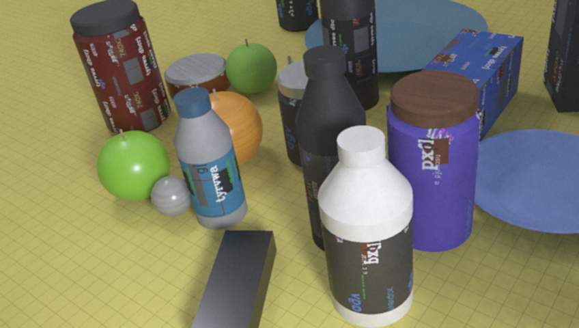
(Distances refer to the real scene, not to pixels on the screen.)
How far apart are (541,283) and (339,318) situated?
0.514 ft

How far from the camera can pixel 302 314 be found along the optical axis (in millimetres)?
435

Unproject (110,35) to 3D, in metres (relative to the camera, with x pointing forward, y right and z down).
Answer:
(0.609, -0.194, -0.139)

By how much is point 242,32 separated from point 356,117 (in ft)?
1.75

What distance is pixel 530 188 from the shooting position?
1.672ft

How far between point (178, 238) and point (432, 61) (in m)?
0.32

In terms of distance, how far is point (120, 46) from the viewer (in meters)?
0.61

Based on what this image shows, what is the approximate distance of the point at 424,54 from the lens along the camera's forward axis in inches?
29.43

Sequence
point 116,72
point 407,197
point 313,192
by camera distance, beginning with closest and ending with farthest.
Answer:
point 407,197, point 313,192, point 116,72

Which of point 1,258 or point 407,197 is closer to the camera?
point 407,197

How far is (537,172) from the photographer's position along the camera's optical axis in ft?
1.73

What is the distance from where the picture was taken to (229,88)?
0.75 meters

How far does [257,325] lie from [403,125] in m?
0.19

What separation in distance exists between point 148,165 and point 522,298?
34.9 centimetres

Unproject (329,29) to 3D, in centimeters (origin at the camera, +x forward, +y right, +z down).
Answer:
(60.9, 4.3, -14.6)

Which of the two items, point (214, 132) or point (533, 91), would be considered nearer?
point (214, 132)

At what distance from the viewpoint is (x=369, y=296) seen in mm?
397

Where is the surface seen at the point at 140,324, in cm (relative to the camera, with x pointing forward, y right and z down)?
(44.8, -11.9, 12.8)

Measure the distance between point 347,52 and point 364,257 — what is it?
0.30m

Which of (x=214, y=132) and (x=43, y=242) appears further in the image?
(x=43, y=242)

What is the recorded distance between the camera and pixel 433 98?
399 mm

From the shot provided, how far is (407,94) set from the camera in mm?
409

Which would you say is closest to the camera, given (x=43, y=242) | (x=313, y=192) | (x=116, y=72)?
(x=313, y=192)
